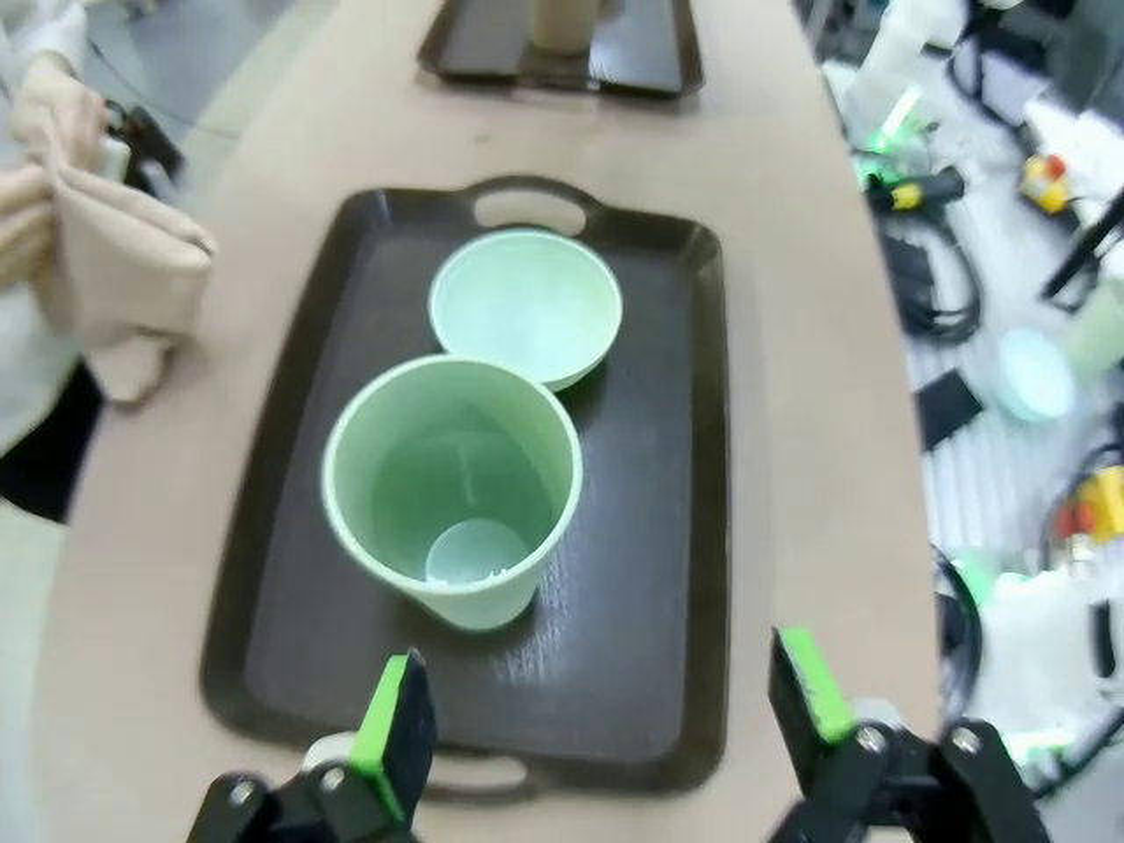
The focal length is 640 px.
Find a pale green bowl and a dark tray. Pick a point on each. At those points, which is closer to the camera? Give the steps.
Pale green bowl: at (524, 302), depth: about 40.5 cm
Dark tray: at (599, 689), depth: about 33.2 cm
Depths: 33.2 < 40.5
Answer: dark tray
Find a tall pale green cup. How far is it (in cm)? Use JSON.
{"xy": [450, 482], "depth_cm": 31.1}
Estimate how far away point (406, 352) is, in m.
0.414
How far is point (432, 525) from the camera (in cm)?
34.0
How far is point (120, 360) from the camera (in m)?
0.368
